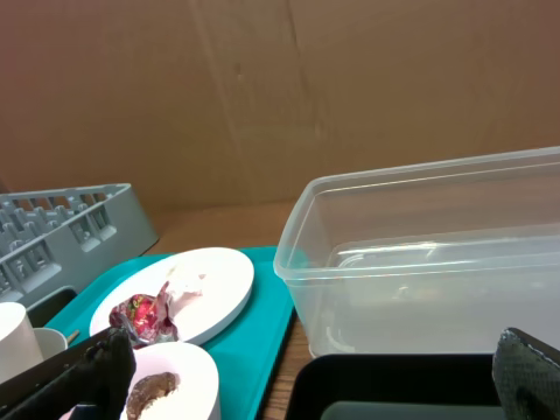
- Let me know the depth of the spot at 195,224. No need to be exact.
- 27 in.
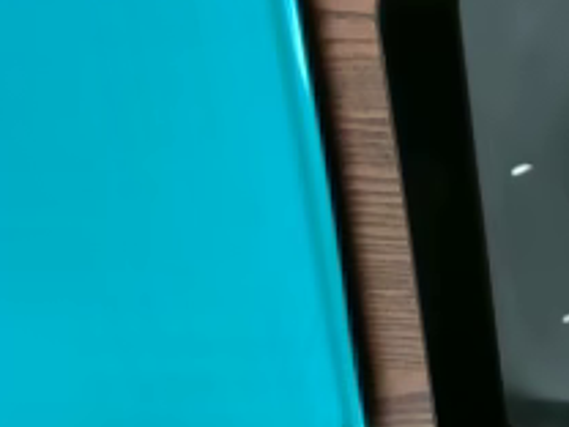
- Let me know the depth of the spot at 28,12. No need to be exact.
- 13 in.
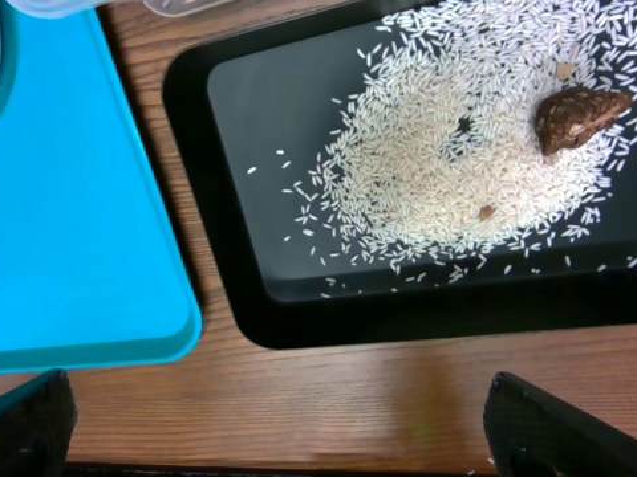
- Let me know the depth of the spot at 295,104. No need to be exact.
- 10 in.
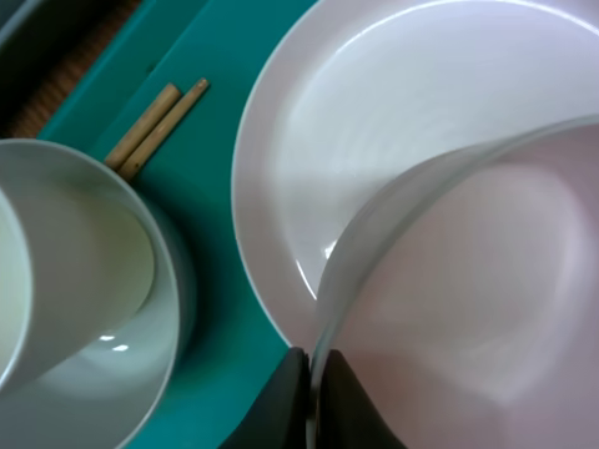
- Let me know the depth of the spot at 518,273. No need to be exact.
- 5 in.
